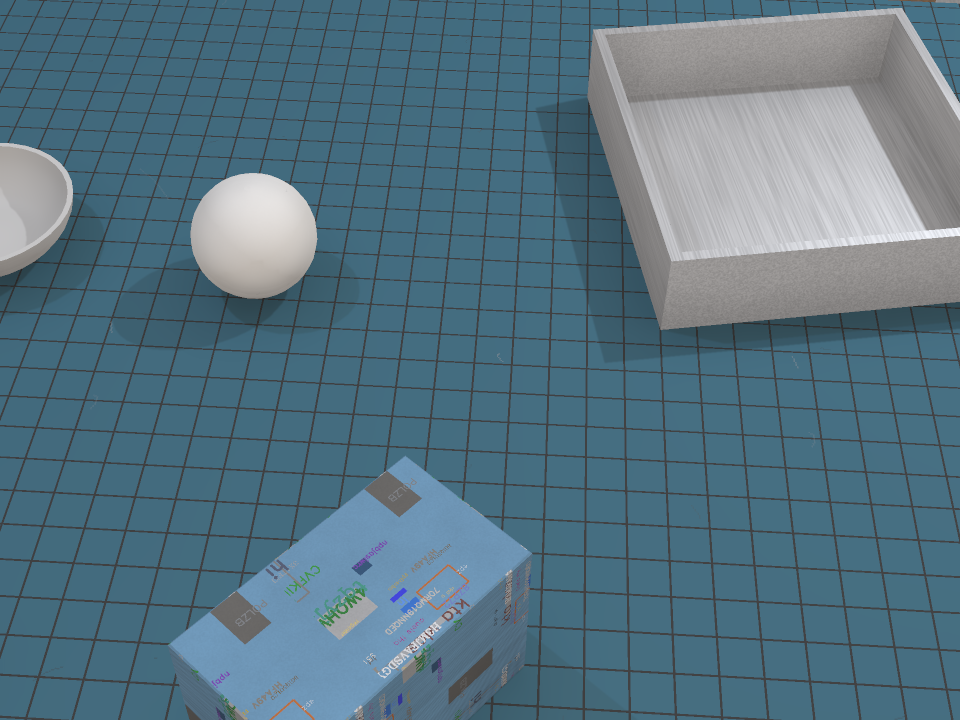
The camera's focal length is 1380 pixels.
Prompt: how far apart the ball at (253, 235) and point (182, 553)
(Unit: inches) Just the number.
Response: 7

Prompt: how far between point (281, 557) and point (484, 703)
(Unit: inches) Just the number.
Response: 5

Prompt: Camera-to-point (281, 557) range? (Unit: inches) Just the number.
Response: 21

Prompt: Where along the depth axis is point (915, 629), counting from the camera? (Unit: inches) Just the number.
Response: 24

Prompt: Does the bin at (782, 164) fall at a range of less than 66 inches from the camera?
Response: yes

